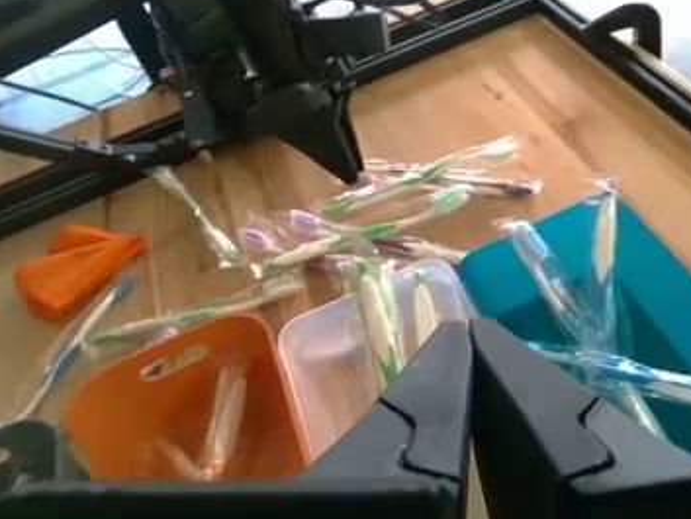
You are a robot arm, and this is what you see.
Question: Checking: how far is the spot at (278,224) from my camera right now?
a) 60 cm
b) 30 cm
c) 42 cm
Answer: a

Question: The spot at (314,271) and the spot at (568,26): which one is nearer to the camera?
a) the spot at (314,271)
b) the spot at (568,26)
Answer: a

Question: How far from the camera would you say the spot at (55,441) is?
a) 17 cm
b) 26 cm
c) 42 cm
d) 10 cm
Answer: c

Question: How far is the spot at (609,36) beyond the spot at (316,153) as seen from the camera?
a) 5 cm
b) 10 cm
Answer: b

